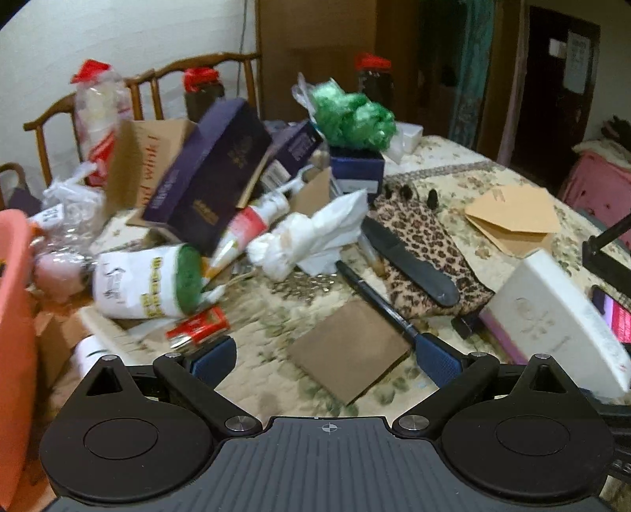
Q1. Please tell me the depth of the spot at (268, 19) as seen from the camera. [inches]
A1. 37 inches

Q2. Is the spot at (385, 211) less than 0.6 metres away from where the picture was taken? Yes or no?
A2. yes

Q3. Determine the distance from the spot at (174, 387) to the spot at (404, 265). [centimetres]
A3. 19 centimetres

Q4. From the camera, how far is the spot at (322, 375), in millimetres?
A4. 179 millimetres

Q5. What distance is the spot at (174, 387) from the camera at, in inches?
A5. 3 inches

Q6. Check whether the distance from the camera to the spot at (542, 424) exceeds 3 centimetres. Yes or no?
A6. yes

